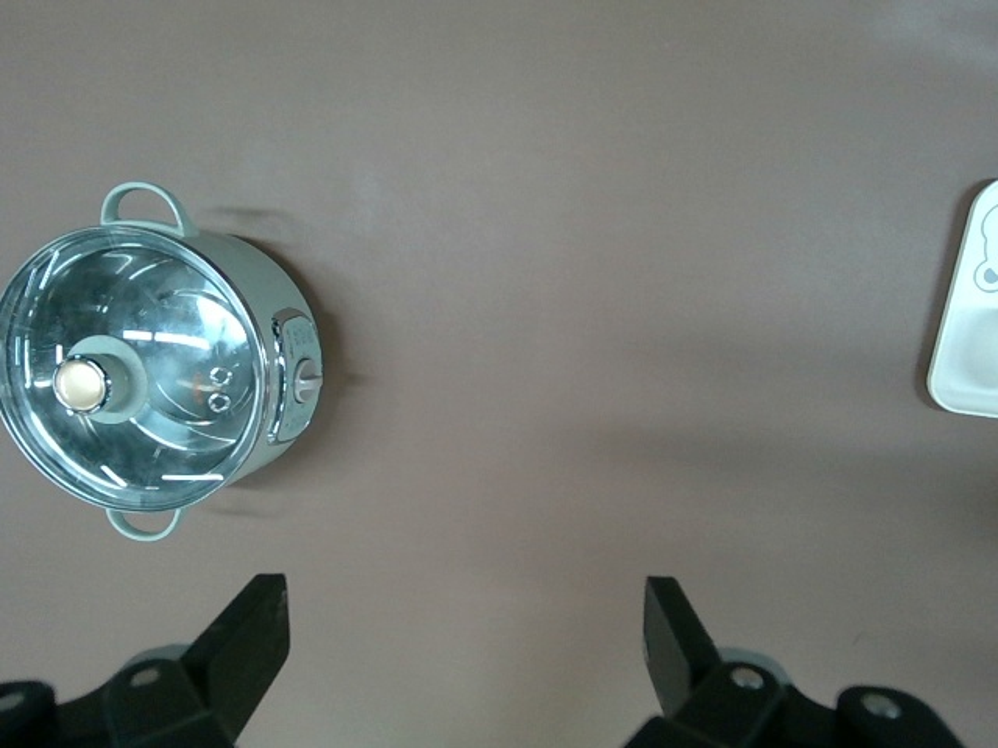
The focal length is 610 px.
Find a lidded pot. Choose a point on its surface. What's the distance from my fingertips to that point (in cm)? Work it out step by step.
Where the fingertips would meet: at (466, 609), depth: about 16.4 cm
Lidded pot: at (147, 385), depth: about 47.7 cm
Ahead = object depth - fingertip depth = 47.7 - 16.4 = 31.3 cm
Right of the fingertips: about -27.3 cm
Down from the fingertips: about -5.8 cm
Total distance = sqrt(ahead^2 + right^2 + down^2) = sqrt(31.3^2 + (-27.3)^2 + (-5.8)^2) = 41.9 cm
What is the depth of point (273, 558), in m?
0.66
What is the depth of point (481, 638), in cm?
66.1
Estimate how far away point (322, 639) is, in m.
0.68
